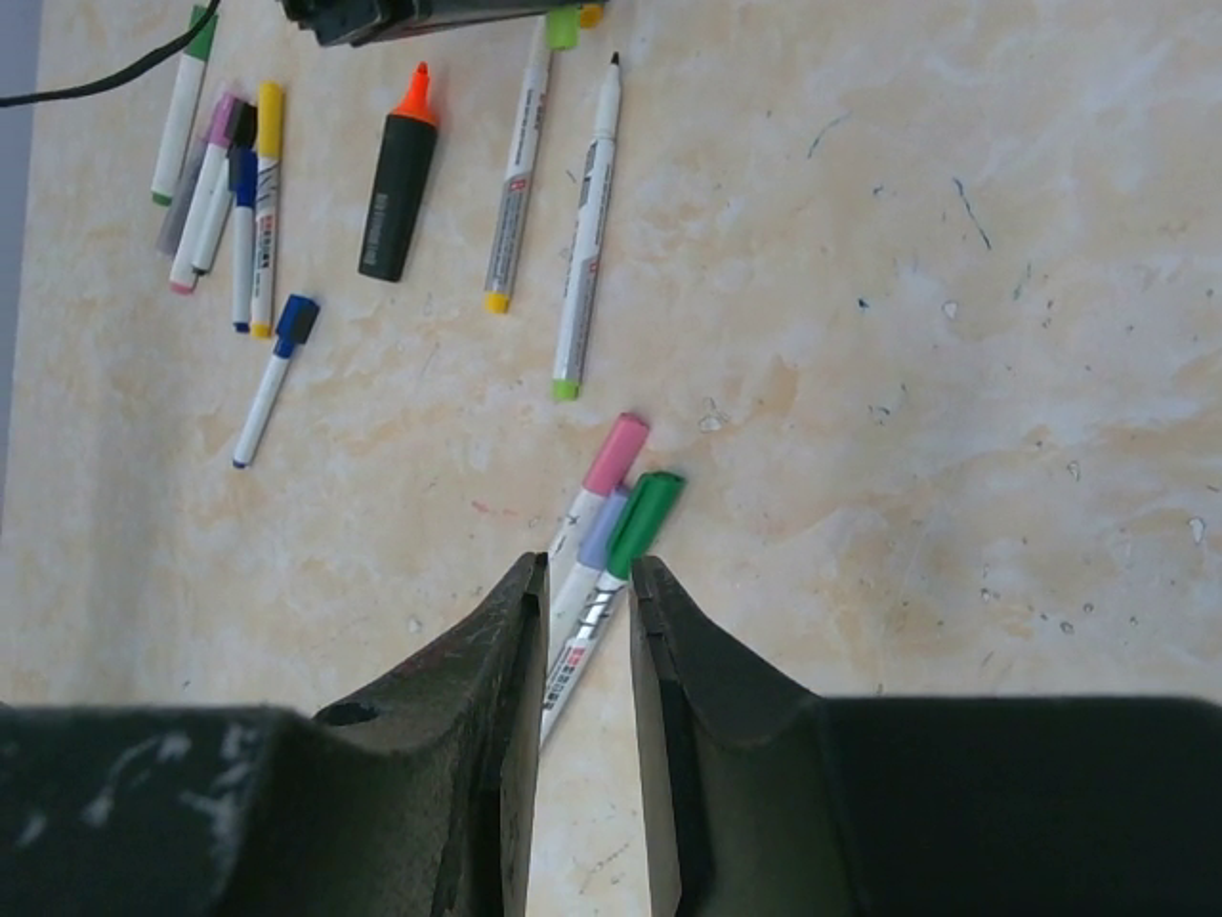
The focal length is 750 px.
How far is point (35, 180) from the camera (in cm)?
61.1
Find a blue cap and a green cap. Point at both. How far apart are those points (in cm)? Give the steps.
Blue cap: at (592, 554), depth ≈ 27.4 cm
Green cap: at (655, 491), depth ≈ 26.0 cm
Gap in the image plane ≈ 3.2 cm
Depth gap = 27.4 - 26.0 = 1.4 cm
Distance = √(gap in the image plane² + depth gap²) = √(3.2² + 1.4²) = 3.5 cm
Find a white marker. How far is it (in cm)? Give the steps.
Position in the image: (600, 161)
Edge pixels: (564, 401), (614, 56)
Size in pixels = √((614 - 564)² + (401 - 56)²) = 349 px
Actual size ≈ 13.5 cm
Depth = focal length · actual size / size in pixels = 750 · 13.5 / 349 = 29.0 cm
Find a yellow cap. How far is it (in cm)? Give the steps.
Position in the image: (270, 90)
Edge pixels: (268, 157), (271, 83)
Size in pixels = √((271 - 268)² + (157 - 83)²) = 74 px
Actual size ≈ 4.1 cm
Depth = focal length · actual size / size in pixels = 750 · 4.1 / 74 = 41.6 cm
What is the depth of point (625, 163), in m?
0.286
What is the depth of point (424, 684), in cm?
8.4
